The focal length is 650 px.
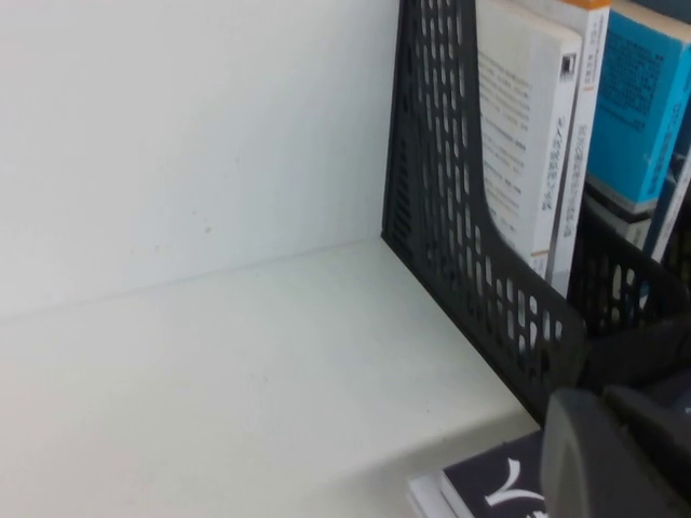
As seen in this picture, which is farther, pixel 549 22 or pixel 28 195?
pixel 28 195

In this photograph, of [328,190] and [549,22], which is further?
[328,190]

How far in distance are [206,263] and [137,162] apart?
0.12 m

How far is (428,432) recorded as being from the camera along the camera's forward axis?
1.490 ft

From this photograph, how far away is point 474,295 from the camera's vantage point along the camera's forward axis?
488 millimetres

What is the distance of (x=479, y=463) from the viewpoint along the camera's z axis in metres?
0.35

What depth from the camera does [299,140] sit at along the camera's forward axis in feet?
1.79

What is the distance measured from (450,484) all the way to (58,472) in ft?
0.86

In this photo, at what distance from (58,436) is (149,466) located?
0.235ft

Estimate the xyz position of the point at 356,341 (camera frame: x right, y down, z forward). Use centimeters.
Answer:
(1.2, 6.1, 53.8)

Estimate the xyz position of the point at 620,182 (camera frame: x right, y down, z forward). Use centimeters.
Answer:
(18.6, -5.7, 43.9)

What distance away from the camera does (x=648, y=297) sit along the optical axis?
442mm

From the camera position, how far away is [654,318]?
0.44 metres

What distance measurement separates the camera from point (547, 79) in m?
0.35

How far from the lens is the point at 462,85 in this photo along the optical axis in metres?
0.44

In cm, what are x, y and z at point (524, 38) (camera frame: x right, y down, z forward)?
(9.9, -12.6, 35.9)

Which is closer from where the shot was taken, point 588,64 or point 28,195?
point 588,64

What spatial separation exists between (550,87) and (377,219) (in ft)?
0.98

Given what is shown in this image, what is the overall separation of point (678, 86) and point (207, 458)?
37.8 cm

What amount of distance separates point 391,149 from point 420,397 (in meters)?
0.22

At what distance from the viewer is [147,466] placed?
1.441ft
